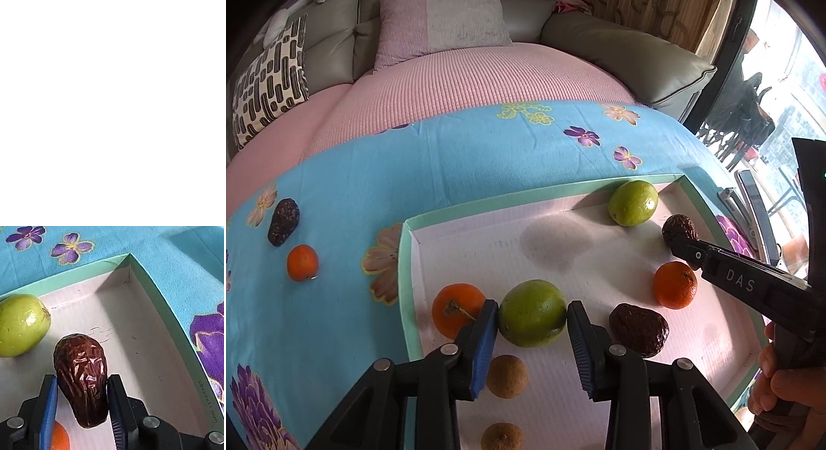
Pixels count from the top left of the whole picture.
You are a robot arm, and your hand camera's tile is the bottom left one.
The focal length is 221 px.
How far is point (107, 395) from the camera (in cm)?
11.2
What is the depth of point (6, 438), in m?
0.069
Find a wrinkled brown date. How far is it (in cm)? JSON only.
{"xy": [83, 379], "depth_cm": 11.2}
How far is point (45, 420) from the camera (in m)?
0.081
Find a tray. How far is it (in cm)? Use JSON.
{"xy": [164, 309], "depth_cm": 13.3}
